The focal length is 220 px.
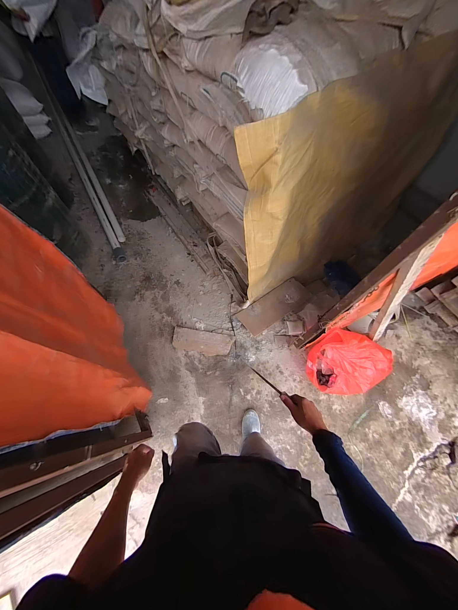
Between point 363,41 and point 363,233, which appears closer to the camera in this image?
point 363,41

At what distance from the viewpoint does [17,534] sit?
0.430 metres

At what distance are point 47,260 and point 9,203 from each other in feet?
1.842

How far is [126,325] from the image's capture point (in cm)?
154.5

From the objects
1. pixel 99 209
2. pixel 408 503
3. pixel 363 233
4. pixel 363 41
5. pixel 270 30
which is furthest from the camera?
pixel 99 209

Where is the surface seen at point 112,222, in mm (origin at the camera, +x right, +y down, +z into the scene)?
(-1038, -742, 1926)

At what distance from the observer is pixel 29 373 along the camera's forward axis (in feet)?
1.667

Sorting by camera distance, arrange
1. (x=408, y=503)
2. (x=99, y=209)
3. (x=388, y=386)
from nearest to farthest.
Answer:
(x=408, y=503), (x=388, y=386), (x=99, y=209)

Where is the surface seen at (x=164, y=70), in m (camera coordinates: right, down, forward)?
(-0.293, -1.064, 0.977)

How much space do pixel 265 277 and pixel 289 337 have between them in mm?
470

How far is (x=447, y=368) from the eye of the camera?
1.390 metres

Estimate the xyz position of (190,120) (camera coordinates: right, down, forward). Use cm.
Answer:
(-18.1, -88.1, 102.7)

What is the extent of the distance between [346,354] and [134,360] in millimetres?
1334

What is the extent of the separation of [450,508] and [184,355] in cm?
160.5

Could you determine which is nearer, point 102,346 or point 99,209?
point 102,346

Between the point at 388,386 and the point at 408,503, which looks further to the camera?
the point at 388,386

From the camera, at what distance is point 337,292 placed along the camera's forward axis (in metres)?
1.567

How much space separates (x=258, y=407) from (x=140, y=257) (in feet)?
4.783

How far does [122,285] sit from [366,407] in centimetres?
187.0

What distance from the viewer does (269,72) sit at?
61.3cm

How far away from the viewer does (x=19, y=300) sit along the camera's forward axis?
669mm

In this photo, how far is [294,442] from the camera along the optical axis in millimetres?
1226

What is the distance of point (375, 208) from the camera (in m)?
1.411
